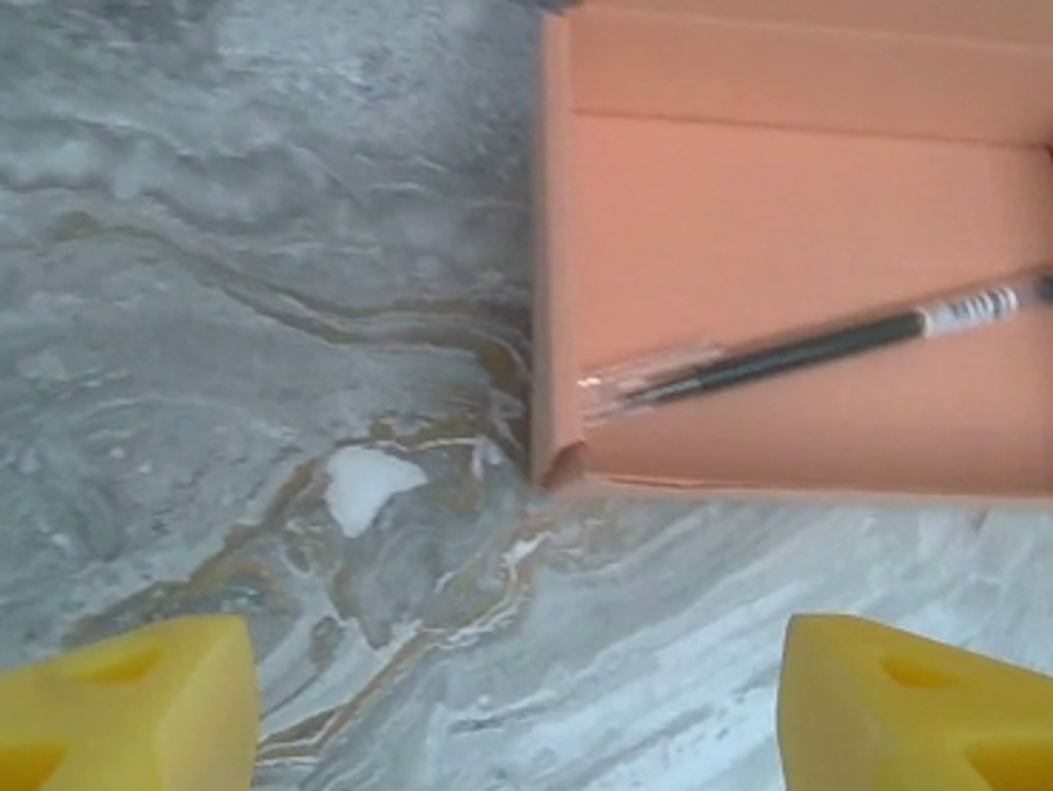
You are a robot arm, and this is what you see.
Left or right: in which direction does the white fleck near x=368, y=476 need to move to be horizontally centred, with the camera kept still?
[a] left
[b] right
b
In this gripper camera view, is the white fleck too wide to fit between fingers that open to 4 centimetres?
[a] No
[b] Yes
a
